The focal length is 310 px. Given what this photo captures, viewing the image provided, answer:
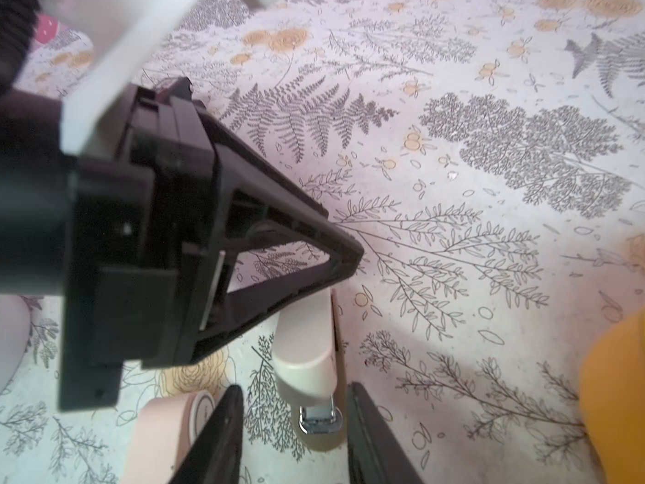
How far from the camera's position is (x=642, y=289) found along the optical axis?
167 millimetres

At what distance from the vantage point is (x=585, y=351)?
15.6 cm

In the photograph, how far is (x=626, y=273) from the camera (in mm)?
172

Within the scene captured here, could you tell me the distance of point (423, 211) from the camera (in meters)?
0.202

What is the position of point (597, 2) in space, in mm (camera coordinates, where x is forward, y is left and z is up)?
(289, -243, 201)

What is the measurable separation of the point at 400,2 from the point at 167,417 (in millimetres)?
402

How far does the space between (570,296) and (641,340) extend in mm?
76

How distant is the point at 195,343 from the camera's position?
95 millimetres

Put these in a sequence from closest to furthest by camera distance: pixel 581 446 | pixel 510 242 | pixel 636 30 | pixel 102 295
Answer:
1. pixel 102 295
2. pixel 581 446
3. pixel 510 242
4. pixel 636 30

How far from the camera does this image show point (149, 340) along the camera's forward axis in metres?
0.073

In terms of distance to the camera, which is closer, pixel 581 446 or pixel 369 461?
pixel 369 461

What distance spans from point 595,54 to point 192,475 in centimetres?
35.6

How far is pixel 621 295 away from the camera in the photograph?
16.7 cm

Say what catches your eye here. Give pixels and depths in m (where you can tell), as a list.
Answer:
- yellow tray (632, 411): 0.105 m
- pale cream stapler (305, 339)

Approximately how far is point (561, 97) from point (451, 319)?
0.612 ft

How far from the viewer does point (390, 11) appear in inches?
12.82

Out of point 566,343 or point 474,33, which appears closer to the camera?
point 566,343

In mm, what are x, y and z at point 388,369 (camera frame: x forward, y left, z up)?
(160, -31, -59)
